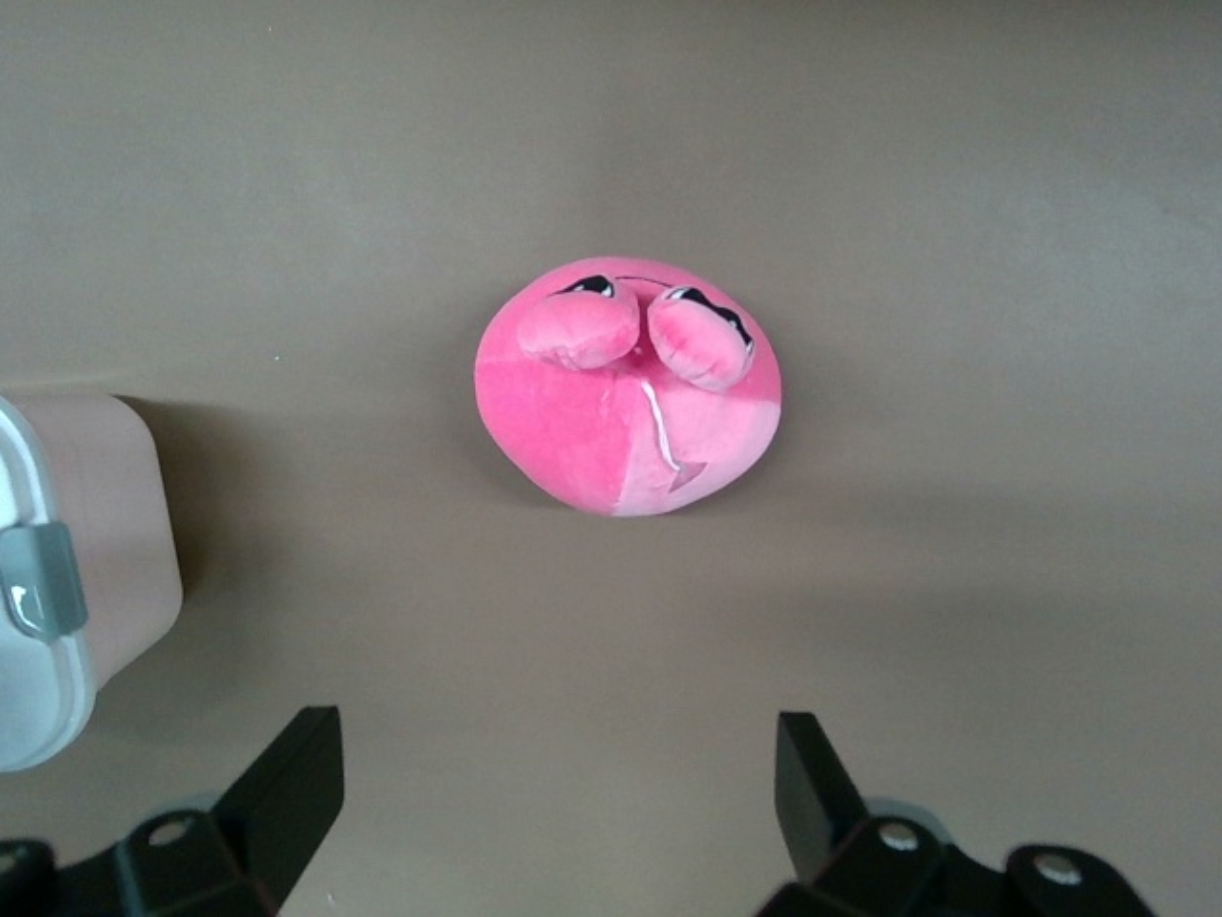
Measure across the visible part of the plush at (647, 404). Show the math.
Actual span ≈ 16.5 cm
Edge pixels: (529, 285), (726, 483)
Span in the image = √((726 − 529)² + (483 − 285)²) = 279 px
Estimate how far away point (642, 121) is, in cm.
48.8
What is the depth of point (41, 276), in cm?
52.6
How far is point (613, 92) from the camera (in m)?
0.49
